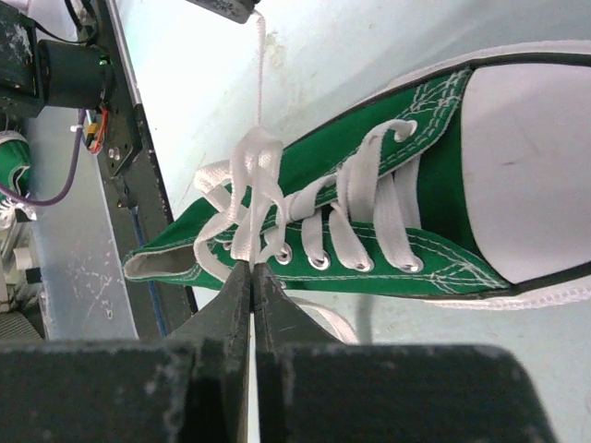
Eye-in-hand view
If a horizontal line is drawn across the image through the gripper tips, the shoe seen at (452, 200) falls above it.
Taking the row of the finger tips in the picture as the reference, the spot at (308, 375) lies below it.
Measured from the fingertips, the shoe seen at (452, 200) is 7 centimetres away.
